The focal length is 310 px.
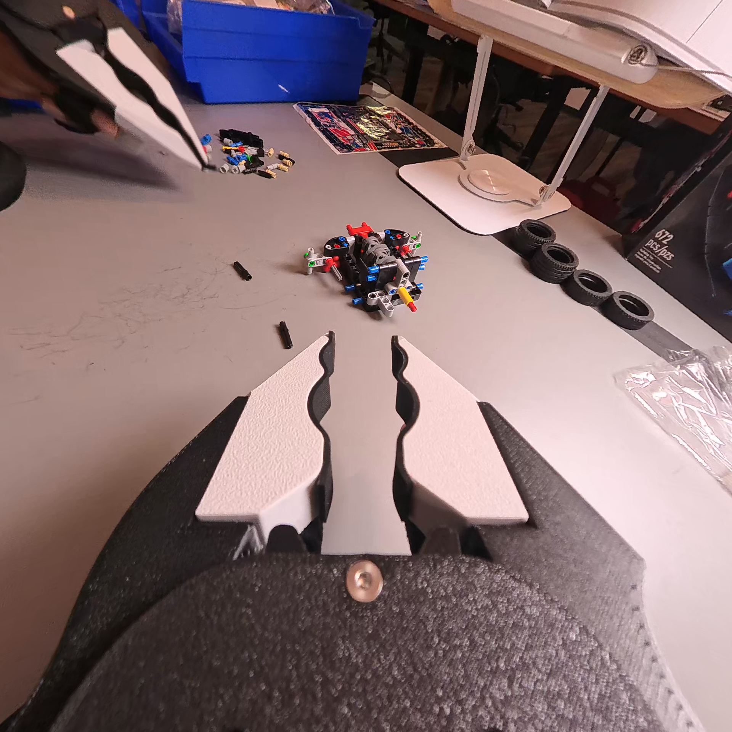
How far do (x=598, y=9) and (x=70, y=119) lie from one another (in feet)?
1.454

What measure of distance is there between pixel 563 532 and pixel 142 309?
0.276 meters

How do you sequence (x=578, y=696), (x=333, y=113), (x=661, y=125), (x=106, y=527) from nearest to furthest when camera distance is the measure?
(x=578, y=696)
(x=106, y=527)
(x=333, y=113)
(x=661, y=125)

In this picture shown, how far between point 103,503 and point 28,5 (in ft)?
1.105

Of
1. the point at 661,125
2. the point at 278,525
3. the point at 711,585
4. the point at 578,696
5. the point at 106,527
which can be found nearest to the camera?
the point at 578,696

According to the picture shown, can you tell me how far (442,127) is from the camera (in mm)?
554

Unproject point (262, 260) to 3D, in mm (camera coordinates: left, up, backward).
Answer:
(94, 96, -279)

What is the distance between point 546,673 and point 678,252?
471 millimetres

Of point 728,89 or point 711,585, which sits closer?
point 711,585

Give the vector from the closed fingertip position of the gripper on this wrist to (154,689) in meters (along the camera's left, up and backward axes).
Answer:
(0.027, -0.056, 0.113)

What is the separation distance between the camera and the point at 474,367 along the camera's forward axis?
24.8cm

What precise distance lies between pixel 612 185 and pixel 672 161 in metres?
0.559

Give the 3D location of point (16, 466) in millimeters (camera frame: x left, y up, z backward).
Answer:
(182, -52, -160)

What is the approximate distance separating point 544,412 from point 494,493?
0.199 meters

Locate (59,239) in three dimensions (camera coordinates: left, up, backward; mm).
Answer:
(253, 104, -254)

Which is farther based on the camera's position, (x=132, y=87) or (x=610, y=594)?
(x=132, y=87)

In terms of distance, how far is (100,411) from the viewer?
0.598ft

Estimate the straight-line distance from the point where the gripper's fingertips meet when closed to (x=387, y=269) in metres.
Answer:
0.111

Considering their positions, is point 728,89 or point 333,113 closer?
point 728,89

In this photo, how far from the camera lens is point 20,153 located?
1.019 ft

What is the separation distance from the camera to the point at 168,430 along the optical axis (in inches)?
7.19

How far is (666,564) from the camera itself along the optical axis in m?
0.184

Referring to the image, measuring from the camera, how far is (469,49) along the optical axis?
4.844ft

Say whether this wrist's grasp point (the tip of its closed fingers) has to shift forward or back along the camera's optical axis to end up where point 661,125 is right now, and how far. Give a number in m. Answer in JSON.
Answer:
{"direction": "forward", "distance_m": 1.044}

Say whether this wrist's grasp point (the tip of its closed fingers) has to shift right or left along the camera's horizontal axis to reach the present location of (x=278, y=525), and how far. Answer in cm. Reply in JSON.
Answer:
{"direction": "left", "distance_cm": 1.7}

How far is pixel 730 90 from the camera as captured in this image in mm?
229

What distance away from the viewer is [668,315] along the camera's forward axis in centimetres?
33.3
